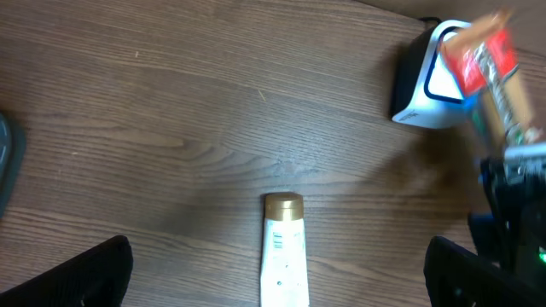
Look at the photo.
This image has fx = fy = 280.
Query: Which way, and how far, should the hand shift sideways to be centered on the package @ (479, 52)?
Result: About 20 cm to the right, I think.
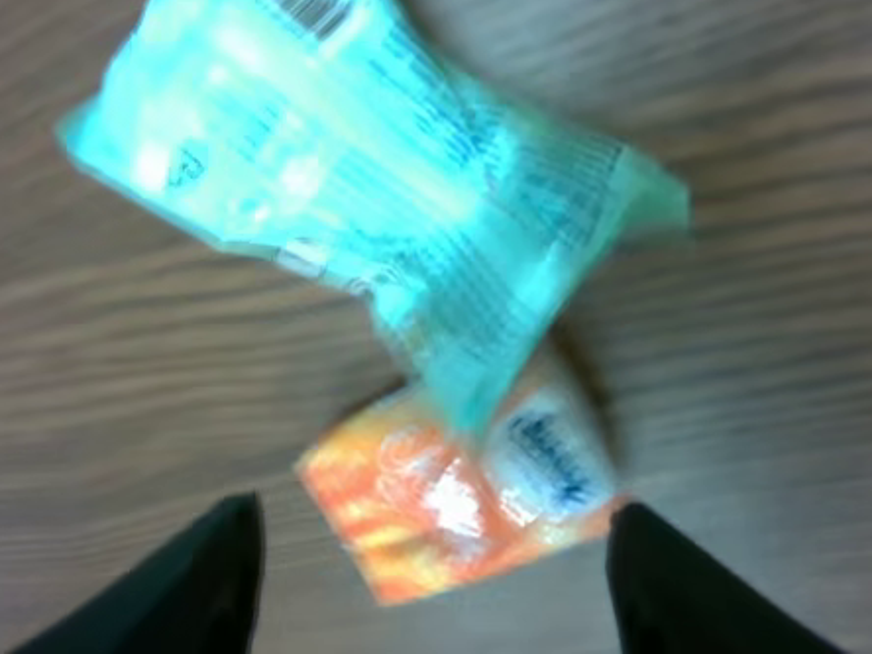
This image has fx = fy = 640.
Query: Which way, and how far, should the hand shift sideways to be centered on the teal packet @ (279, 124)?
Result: About 4 cm to the left, I think.
